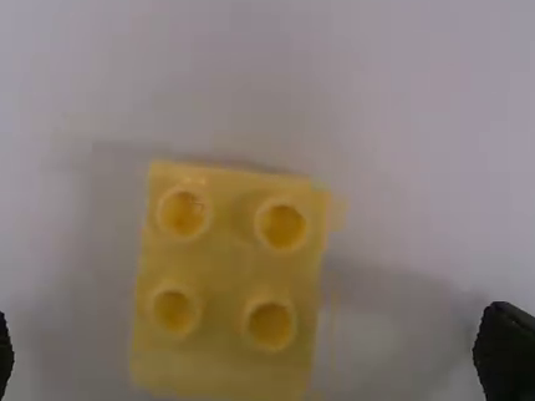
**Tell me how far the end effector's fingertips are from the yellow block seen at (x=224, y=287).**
Approx. 1.4 centimeters.

